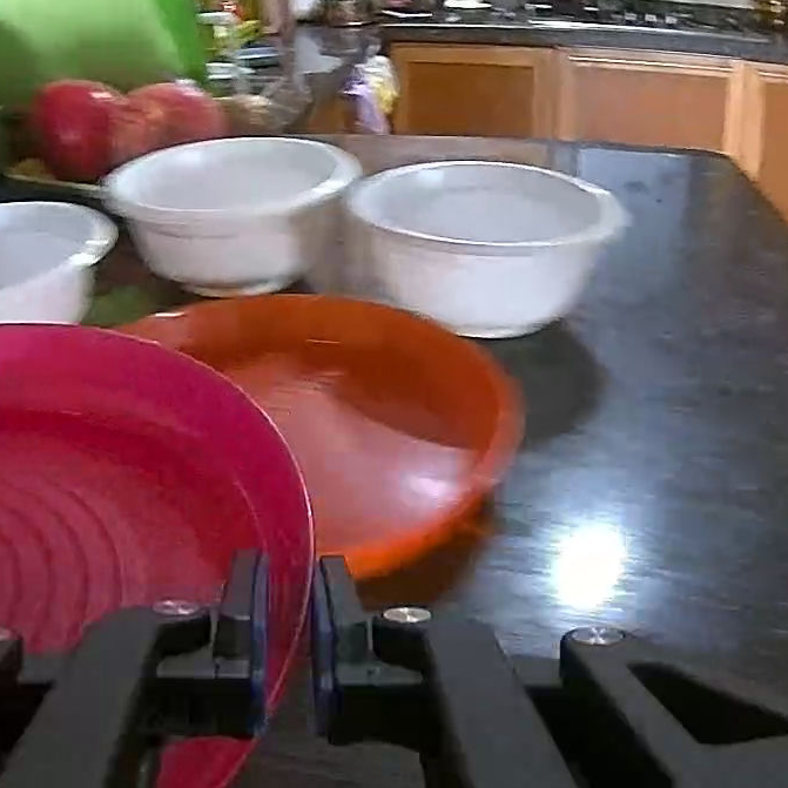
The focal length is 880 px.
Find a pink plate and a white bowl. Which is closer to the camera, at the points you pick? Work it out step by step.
Pink plate: at (36, 480), depth ≈ 20.1 cm
White bowl: at (487, 247), depth ≈ 36.5 cm
Compare the depths: 20.1 < 36.5
Answer: pink plate
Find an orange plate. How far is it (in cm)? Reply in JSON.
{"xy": [396, 417], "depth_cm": 35.8}
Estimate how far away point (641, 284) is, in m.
0.468
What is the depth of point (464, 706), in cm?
7.5
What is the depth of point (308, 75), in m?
1.880
